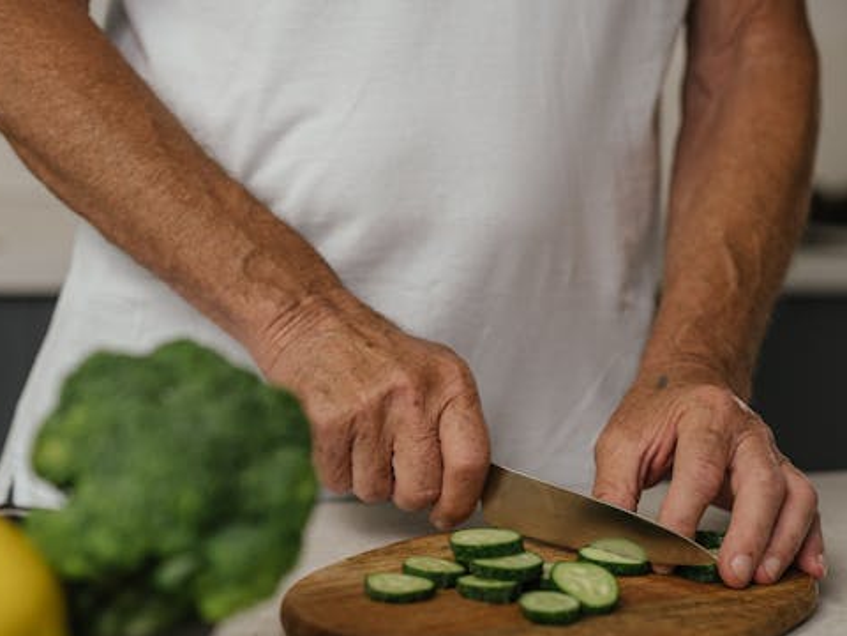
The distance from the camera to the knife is 150 centimetres.
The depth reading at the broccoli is 111 centimetres.
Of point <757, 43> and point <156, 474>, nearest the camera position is point <156, 474>.
